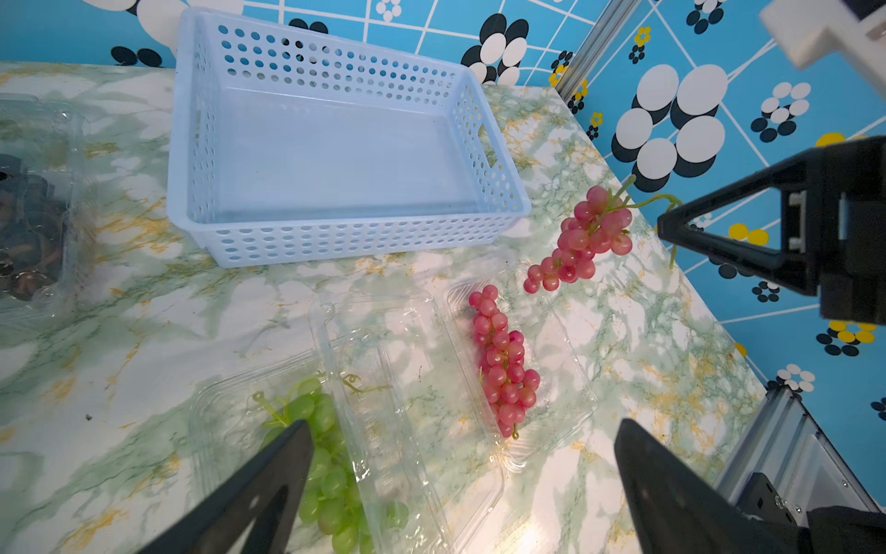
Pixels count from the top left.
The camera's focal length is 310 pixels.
how far forward must the claw go to be level with the container at (x=564, y=406)
=> 7.7 inches.
how far forward must the claw go to be level with the light-blue basket at (x=339, y=151)
=> 14.4 inches.
My fingers vs the container at (x=564, y=406): how far apart, left to right?
=> Right: 5.1 inches.
How far do I shift left or right to line up with the light-blue basket at (x=339, y=151)?
=> Left: 6.1 inches.
